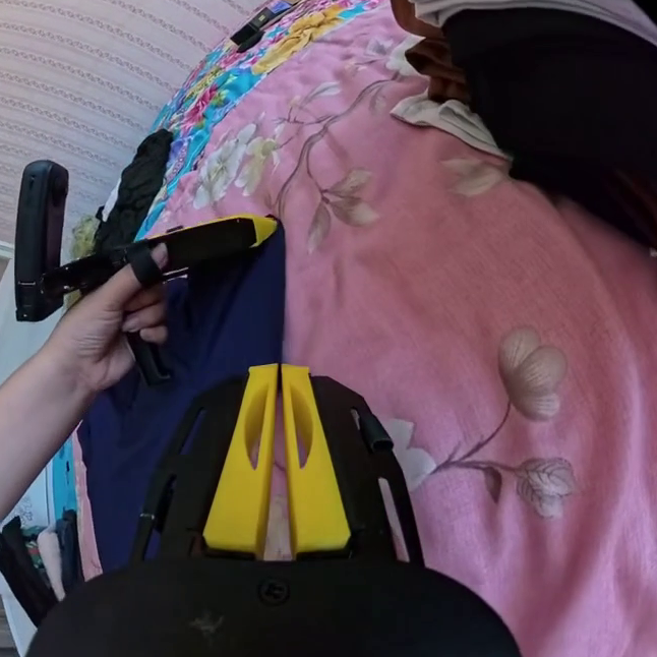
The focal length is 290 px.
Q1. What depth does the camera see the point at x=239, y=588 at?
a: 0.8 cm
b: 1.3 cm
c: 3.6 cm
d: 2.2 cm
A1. c: 3.6 cm

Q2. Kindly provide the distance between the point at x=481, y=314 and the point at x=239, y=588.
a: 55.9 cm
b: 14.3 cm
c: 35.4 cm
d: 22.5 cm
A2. b: 14.3 cm

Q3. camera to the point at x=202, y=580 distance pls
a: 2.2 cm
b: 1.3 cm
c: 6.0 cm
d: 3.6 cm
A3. d: 3.6 cm

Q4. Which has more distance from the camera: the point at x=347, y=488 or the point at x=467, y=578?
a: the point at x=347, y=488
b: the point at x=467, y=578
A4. b: the point at x=467, y=578

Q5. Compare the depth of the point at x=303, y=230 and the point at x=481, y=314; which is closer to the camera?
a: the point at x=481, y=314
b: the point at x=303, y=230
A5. a: the point at x=481, y=314

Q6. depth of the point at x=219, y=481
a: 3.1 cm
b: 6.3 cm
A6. b: 6.3 cm

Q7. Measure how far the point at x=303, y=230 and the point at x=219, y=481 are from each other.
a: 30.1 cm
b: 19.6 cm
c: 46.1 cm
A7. b: 19.6 cm

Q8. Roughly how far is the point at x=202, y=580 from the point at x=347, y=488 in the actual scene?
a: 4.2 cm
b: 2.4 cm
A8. a: 4.2 cm

